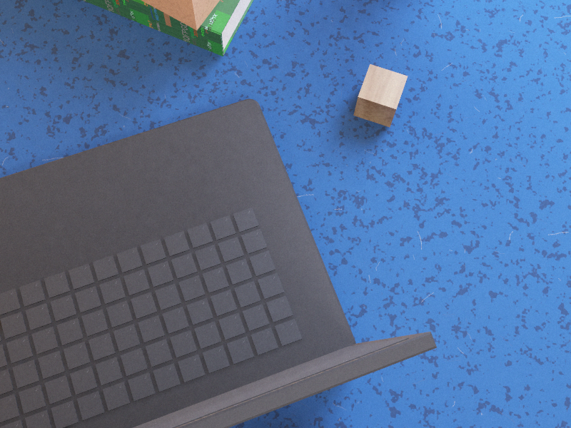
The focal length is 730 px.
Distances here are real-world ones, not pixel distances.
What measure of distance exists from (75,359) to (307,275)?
0.183 meters

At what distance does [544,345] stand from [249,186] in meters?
0.260

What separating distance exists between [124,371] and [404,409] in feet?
0.683

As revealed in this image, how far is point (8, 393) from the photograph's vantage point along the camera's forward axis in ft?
1.720

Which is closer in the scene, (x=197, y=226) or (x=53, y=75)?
(x=197, y=226)

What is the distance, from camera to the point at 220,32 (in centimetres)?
60.4

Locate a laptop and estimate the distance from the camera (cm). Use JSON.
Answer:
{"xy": [169, 285], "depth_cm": 55.3}

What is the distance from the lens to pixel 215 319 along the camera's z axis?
1.790 feet

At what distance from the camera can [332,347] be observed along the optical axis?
1.774 feet

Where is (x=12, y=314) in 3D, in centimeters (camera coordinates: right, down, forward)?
(-20.4, 7.5, 54.2)

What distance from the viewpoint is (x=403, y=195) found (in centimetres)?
59.6

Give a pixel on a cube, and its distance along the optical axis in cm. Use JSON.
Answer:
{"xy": [380, 95], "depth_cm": 59.0}

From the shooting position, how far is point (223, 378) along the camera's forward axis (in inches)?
20.92

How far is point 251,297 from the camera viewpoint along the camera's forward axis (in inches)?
21.69

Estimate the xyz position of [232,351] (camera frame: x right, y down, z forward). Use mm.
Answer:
(-39, 102, 537)

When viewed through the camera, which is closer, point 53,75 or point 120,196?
point 120,196

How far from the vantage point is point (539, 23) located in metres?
0.655

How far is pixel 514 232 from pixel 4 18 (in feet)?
1.563
